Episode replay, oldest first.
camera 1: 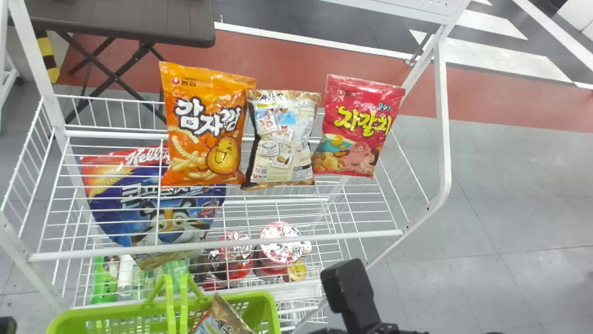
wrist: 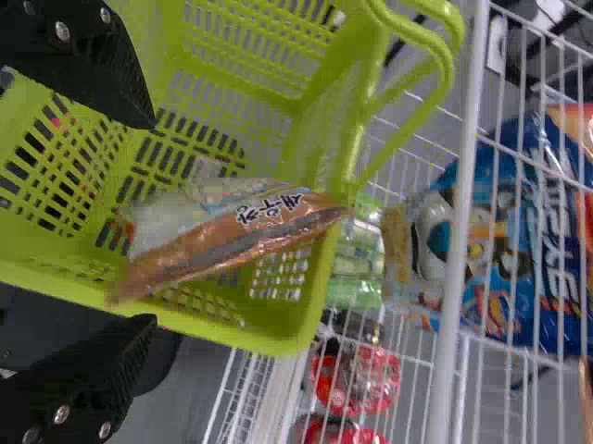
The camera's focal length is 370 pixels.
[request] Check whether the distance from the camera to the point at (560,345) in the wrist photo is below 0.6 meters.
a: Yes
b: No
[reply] a: Yes
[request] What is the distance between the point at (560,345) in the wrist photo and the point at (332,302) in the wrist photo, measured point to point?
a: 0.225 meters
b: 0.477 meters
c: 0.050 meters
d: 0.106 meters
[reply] b: 0.477 meters
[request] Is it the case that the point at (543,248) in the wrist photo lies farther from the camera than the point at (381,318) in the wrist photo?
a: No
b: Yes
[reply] a: No
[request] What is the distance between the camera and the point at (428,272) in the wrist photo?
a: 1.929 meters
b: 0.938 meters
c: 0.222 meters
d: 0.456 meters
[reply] d: 0.456 meters
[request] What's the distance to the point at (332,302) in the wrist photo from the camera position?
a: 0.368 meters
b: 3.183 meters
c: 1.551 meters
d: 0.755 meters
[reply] d: 0.755 meters
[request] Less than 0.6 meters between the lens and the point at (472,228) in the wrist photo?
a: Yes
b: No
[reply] a: Yes
